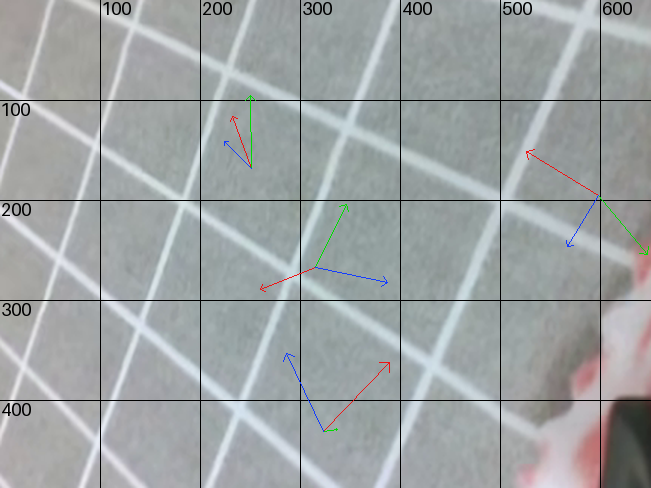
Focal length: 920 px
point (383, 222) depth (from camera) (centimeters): 20.9
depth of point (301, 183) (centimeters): 22.5
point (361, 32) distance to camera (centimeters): 21.8
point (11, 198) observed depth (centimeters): 30.5
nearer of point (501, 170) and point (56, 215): point (501, 170)
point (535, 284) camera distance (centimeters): 18.4
